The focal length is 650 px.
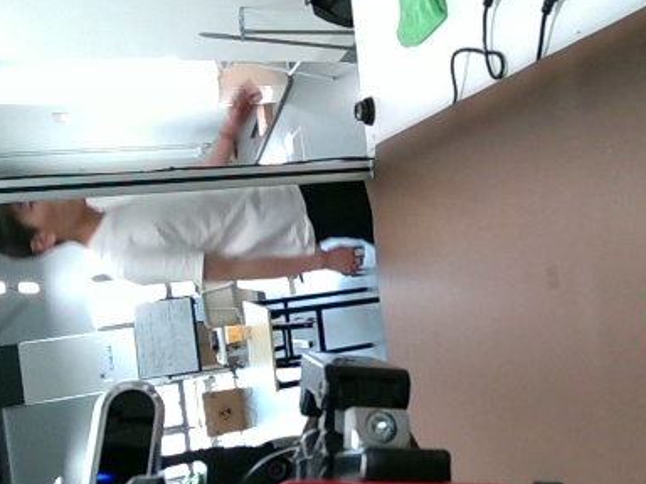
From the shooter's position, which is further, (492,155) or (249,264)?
(249,264)

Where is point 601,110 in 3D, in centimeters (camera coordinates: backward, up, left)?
(-69.8, 14.8, -31.0)

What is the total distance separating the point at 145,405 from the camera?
28.3cm

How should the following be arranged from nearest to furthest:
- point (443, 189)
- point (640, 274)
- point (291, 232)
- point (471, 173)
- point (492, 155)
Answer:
point (640, 274) → point (492, 155) → point (471, 173) → point (443, 189) → point (291, 232)

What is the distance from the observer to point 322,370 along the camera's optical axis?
217 millimetres

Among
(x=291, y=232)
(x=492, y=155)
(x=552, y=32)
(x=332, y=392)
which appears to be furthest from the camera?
(x=291, y=232)

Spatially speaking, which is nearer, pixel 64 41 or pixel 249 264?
pixel 249 264

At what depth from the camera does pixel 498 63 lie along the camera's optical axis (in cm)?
90.8

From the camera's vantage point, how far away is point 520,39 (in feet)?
2.790

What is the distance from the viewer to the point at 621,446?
713 millimetres

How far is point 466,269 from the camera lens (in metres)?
1.051

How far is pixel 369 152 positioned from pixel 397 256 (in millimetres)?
264

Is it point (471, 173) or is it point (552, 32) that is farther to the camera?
point (471, 173)

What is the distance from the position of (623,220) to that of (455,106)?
0.425 metres

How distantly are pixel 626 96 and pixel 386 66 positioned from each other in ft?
2.378

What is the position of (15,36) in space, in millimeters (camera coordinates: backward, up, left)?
(-2893, 858, 1269)

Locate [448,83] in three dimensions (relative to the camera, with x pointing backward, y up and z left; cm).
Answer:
(-106.5, 26.2, -20.8)

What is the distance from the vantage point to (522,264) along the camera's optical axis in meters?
0.888

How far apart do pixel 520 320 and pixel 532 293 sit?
55mm

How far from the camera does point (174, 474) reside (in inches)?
11.89

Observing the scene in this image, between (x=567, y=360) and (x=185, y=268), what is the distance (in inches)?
50.19

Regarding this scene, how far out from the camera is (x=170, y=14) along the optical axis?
2800mm

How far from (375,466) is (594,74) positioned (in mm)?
665
